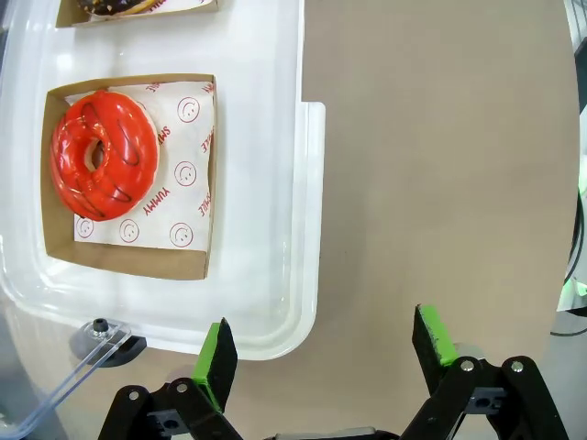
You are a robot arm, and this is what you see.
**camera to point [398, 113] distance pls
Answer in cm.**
22.0

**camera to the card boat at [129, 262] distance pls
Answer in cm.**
22.0

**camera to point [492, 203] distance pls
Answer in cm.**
23.0

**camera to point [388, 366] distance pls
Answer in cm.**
25.8

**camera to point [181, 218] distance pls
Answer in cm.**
23.1

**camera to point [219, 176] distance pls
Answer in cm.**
22.3

